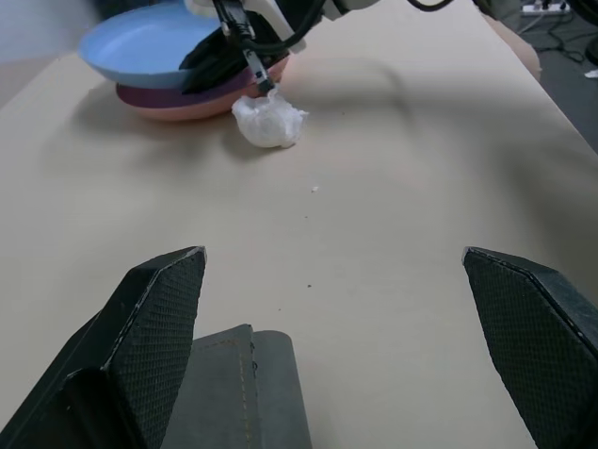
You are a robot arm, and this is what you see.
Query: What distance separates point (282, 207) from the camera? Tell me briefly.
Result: The camera is 26.2 centimeters from point (282, 207).
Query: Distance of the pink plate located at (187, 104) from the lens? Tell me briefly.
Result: Roughly 33.9 centimeters from the viewpoint.
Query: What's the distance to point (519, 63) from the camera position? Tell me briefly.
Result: Maybe 34.8 centimeters.
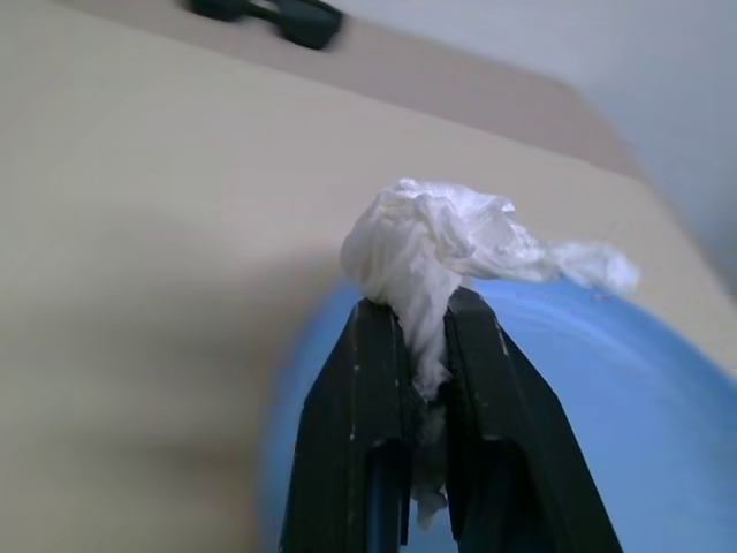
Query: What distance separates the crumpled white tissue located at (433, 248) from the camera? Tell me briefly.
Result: The camera is 8.1 centimeters from the crumpled white tissue located at (433, 248).
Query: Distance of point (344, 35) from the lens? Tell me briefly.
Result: Roughly 50.2 centimeters from the viewpoint.
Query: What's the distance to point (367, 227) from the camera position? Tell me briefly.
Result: Maybe 9.1 centimeters.
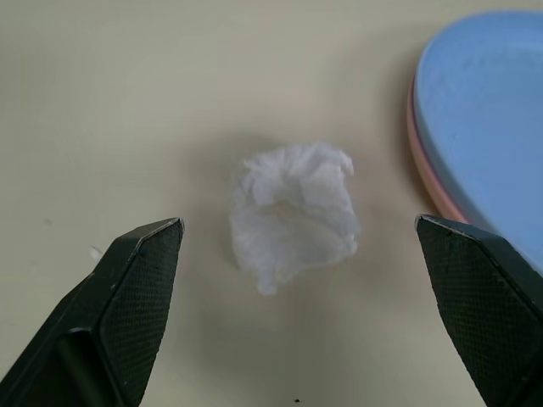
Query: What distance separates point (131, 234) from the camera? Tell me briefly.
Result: The camera is 7.8 centimeters from point (131, 234).
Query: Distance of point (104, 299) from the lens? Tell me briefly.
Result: Roughly 6.0 centimeters from the viewpoint.
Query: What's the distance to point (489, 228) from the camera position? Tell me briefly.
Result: Maybe 14.2 centimeters.
